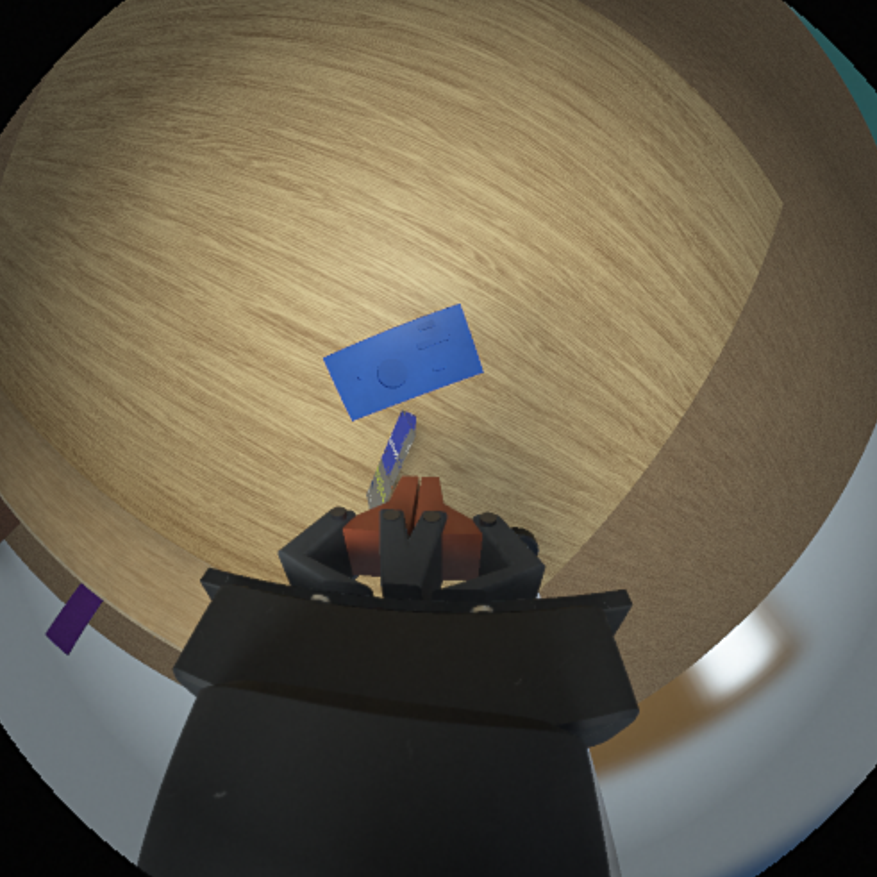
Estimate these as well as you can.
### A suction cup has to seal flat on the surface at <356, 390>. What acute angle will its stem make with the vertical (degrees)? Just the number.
0

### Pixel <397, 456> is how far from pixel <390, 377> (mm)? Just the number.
89

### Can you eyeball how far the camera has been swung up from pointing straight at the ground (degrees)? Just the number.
25

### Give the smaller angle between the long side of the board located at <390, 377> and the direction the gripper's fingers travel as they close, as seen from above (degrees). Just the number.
21

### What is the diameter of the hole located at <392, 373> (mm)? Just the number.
35

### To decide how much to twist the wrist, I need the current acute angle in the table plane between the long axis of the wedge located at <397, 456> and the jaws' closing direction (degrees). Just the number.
66

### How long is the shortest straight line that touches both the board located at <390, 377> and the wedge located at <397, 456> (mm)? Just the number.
11

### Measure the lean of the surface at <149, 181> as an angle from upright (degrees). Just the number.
90

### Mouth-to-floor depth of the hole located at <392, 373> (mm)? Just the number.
6

